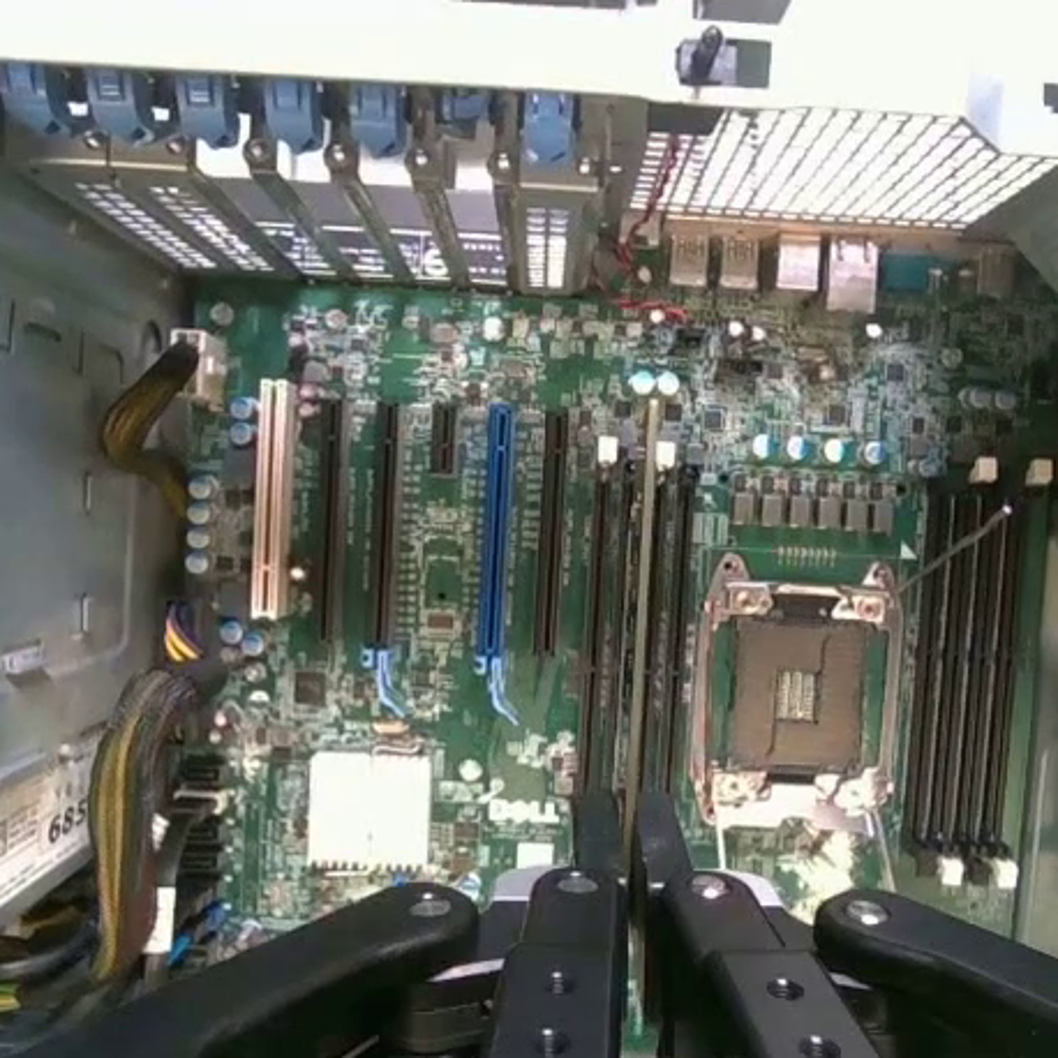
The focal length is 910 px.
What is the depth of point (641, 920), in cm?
12.4
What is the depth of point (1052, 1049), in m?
0.083
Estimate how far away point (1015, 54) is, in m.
0.195
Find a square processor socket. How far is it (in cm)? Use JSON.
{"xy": [800, 668], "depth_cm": 33.8}
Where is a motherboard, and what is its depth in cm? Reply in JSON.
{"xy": [527, 555], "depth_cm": 33.5}
